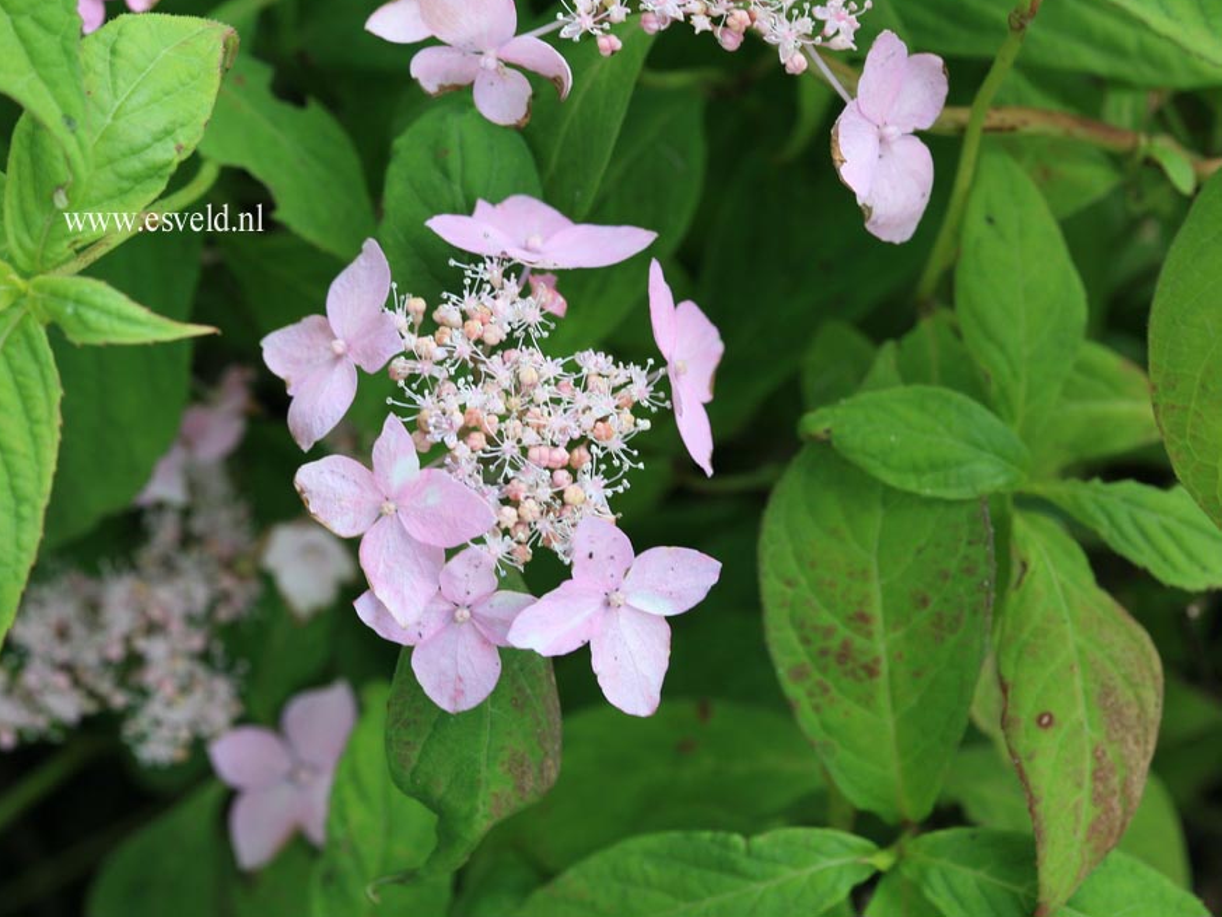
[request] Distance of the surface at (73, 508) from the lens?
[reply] 13.5 inches.
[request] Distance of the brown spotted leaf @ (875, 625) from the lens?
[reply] 11.4 inches.
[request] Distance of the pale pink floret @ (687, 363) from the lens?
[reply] 10.7 inches.
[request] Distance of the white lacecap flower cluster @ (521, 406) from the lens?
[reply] 10.1 inches.
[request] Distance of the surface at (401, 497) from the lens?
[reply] 9.9 inches.
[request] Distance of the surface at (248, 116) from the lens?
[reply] 12.3 inches.
